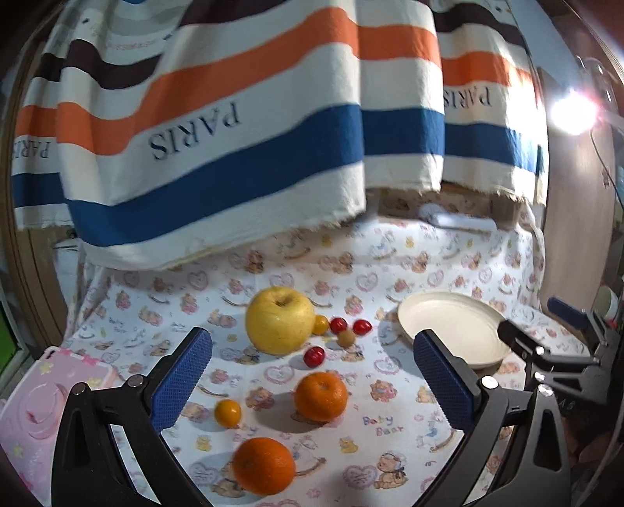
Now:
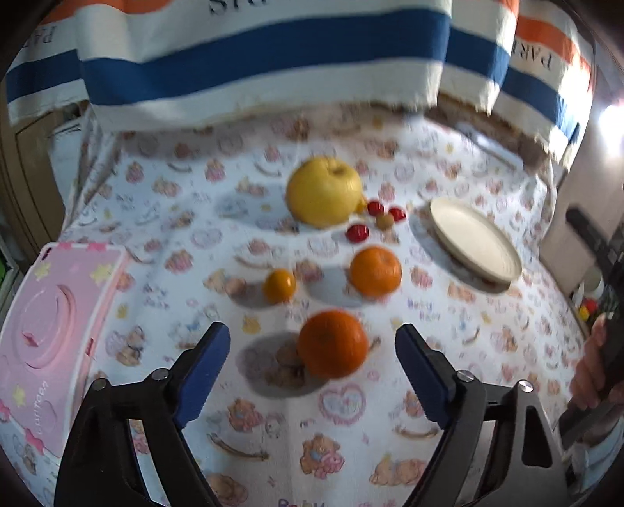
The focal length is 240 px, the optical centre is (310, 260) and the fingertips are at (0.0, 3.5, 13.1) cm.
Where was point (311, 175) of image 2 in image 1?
[257, 309]
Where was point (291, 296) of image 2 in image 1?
[240, 422]
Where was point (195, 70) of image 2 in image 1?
[151, 217]
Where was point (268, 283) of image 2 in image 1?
[216, 411]
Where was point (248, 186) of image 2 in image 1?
[218, 317]
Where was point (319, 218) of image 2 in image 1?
[274, 347]
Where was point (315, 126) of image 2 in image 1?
[268, 256]
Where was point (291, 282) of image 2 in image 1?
[236, 411]
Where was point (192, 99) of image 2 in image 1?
[151, 244]
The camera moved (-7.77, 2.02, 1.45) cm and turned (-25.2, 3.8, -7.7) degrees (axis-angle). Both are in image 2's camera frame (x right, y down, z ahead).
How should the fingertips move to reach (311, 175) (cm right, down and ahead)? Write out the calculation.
Same point in image 1: (257, 309)
Lens distortion: small
Without the rotation = (257, 309) rotated by (25.2, -3.8, 7.7) degrees = (240, 193)
Disparity in x = 240 - 311 = -71 px
Pixels from centre = 240 - 310 = -70 px
Depth = (focal length * move right - pixels from centre * move ahead) / disparity = (240 * (-7.77) - (-70) * 1.45) / (-71) = (-1864.8 - (-101.5)) / (-71) = -1763.3 / (-71) = 24.8 cm
Right of the camera ≈ 0.1 cm
Down from the camera ≈ -9.1 cm
From the fingertips = (right, down, depth) - fingertips = (0.1, -9.1, 24.8) - (0.0, 3.5, 13.1) = (0.1, -12.6, 11.7) cm
Between the fingers? no
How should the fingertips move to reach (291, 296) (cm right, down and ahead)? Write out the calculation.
Same point in image 1: (240, 422)
Lens distortion: too large to triangulate
Depth ≈ 20.0 cm
Right of the camera = (x - centre x) * depth / focal length = (291 - 310) * 20.0 / 240 = -1.6 cm
Down from the camera = (y - centre y) * depth / focal length = (296 - 260) * 20.0 / 240 = 3.0 cm
From the fingertips = (right, down, depth) - fingertips = (-1.6, 3.0, 20.0) - (0.0, 3.5, 13.1) = (-1.6, -0.5, 6.9) cm
Between the fingers? no
